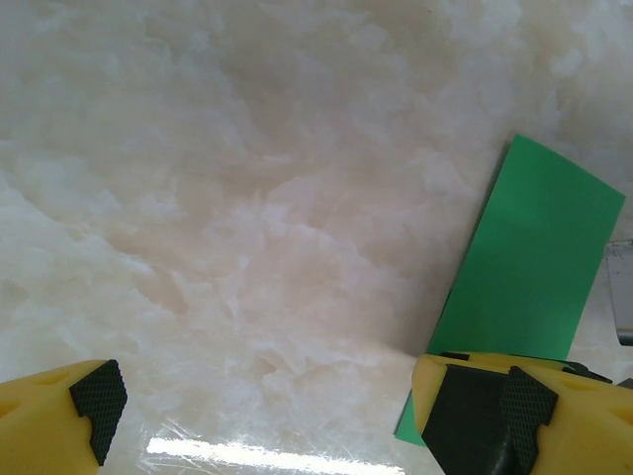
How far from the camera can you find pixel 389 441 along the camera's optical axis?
22.3 cm

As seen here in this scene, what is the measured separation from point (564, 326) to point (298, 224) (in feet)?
0.619

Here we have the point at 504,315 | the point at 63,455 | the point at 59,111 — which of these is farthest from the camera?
the point at 504,315

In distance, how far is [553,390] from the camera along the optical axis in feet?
0.251

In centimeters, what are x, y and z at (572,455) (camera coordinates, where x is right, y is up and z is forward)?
(4.9, -4.0, 7.2)

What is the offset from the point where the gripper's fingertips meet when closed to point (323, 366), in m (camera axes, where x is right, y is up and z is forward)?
(0.007, -0.034, 0.118)

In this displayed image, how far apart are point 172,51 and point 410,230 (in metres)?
0.155

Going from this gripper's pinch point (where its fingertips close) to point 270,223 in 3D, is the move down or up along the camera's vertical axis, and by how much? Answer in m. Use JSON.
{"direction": "up", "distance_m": 0.043}

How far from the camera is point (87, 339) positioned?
0.182 meters

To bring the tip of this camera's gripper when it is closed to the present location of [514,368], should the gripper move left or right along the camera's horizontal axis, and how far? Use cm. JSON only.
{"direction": "right", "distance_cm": 4.7}

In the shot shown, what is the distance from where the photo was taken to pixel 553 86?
24.3cm

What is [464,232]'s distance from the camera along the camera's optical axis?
0.230 metres

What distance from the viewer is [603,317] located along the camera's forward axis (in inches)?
10.18

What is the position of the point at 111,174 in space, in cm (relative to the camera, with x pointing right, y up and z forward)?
(-9.4, 3.1, 18.3)

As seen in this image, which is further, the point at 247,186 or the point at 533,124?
the point at 533,124

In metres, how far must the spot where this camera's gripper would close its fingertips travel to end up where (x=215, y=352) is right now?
0.116

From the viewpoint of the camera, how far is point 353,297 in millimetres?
214

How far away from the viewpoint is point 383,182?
216 mm

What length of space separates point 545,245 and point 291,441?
0.638 feet

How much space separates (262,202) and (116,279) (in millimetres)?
80

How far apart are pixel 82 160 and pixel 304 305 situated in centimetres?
12.8

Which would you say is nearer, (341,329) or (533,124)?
(341,329)

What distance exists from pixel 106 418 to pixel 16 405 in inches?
0.88

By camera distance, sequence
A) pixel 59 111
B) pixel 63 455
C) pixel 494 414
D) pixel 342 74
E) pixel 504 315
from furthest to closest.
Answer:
pixel 504 315 > pixel 342 74 > pixel 59 111 > pixel 494 414 > pixel 63 455

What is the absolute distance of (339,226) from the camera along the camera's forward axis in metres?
0.211

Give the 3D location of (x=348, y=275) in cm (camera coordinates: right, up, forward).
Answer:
(2.1, -1.9, 21.3)

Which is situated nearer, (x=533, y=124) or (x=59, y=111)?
(x=59, y=111)
